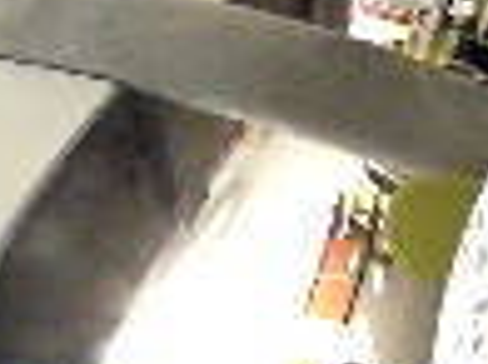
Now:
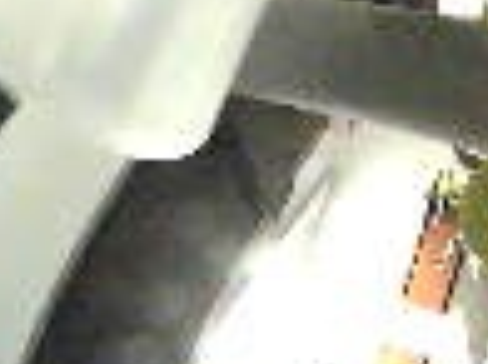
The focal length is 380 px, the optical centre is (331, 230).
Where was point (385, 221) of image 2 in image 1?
[293, 234]
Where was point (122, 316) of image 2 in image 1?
[40, 322]
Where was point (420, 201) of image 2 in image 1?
[326, 217]
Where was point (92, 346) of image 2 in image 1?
[9, 353]
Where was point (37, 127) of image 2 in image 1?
out of view
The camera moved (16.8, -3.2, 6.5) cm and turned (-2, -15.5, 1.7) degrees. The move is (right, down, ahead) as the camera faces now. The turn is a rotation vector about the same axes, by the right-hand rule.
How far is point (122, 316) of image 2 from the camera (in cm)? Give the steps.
Match in image 1: (40, 322)
Lens distortion: too large to triangulate
Estimated depth ≈ 206.6 cm
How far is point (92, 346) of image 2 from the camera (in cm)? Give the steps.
Match in image 1: (9, 353)
Lens distortion: too large to triangulate
Estimated depth ≈ 188.8 cm
